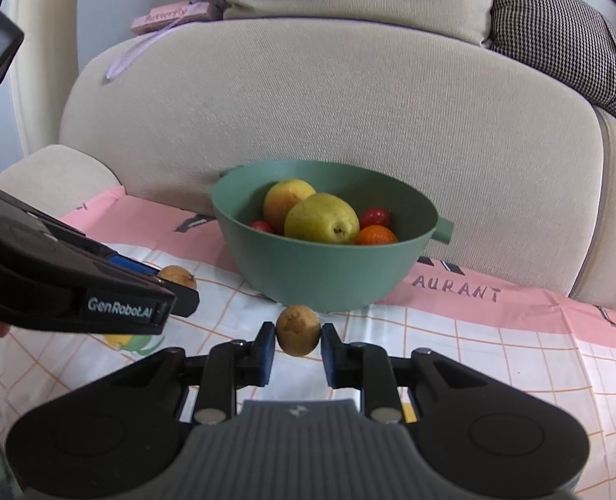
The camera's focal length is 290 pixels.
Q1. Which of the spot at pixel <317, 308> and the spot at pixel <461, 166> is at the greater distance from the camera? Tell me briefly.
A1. The spot at pixel <461, 166> is deeper.

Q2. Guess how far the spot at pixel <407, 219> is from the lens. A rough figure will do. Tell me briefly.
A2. Roughly 0.28 m.

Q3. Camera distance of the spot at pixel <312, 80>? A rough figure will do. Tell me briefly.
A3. 0.31 m, roughly.

